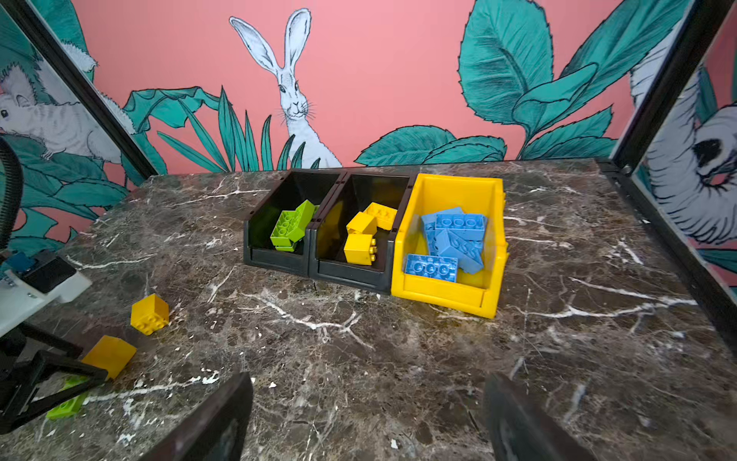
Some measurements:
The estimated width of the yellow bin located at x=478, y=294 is 5 inches.
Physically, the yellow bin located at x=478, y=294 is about 7 inches in length.
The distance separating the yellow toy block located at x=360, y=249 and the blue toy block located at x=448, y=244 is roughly 5 inches.
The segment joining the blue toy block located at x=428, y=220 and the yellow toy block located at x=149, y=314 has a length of 17 inches.
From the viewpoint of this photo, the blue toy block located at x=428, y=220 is 15 inches away.
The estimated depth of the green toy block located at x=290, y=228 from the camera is 17 inches.
